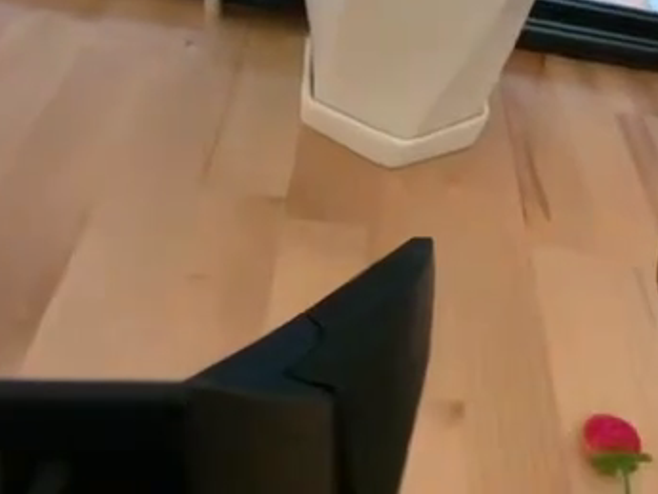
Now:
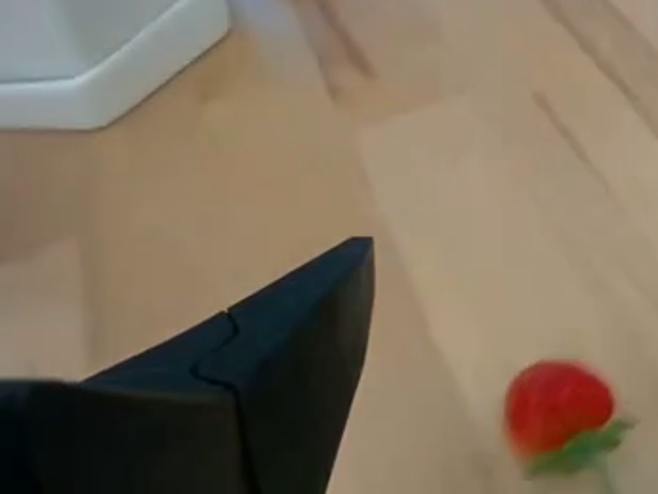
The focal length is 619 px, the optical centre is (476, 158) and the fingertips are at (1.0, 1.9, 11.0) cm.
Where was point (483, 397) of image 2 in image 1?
[571, 427]
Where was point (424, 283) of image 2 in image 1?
[553, 353]
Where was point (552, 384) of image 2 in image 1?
[605, 424]
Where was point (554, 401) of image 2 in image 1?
[611, 435]
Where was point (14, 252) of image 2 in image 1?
[332, 217]
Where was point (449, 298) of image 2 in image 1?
[563, 366]
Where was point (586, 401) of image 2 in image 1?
[627, 441]
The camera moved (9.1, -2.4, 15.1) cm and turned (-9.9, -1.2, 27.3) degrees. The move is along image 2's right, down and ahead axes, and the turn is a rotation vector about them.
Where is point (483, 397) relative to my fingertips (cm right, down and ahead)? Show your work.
Match in image 1: (571, 427)
Lens distortion: small
Without the rotation = (571, 427) rotated by (9.9, 1.2, -27.3) degrees = (663, 241)
Disparity in x = 663 − 483 = 180 px
Pixels from centre = 663 − 476 = 187 px
Depth = (focal length × move right − pixels from centre × move ahead) / disparity = (619 × 9.1 − 187 × 15.1) / 180 = (5632.9 − 2823.7) / 180 = 2809.2 / 180 = 15.6 cm
Right of the camera = (x − centre x) × depth / focal length = (483 − 476) × 15.6 / 619 = 0.2 cm
Down from the camera = (y − centre y) × depth / focal length = (397 − 158) × 15.6 / 619 = 6.0 cm
From the fingertips = (right, down, depth) − fingertips = (0.2, 6.0, 15.6) − (1.0, 1.9, 11.0) = (-0.8, 4.1, 4.6) cm
If I closed now, would that point be between the fingertips? no
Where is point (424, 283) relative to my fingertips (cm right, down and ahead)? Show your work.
Match in image 1: (553, 353)
Lens distortion: small
Without the rotation = (553, 353) rotated by (9.9, 1.2, -27.3) degrees = (617, 187)
Disparity in x = 617 − 424 = 193 px
Pixels from centre = 617 − 476 = 141 px
Depth = (focal length × move right − pixels from centre × move ahead) / disparity = (619 × 9.1 − 141 × 15.1) / 193 = (5632.9 − 2129.1) / 193 = 3503.8 / 193 = 18.2 cm
Right of the camera = (x − centre x) × depth / focal length = (424 − 476) × 18.2 / 619 = -1.5 cm
Down from the camera = (y − centre y) × depth / focal length = (283 − 158) × 18.2 / 619 = 3.7 cm
From the fingertips = (right, down, depth) − fingertips = (-1.5, 3.7, 18.2) − (1.0, 1.9, 11.0) = (-2.5, 1.8, 7.2) cm
If I closed now, would that point be between the fingertips? no
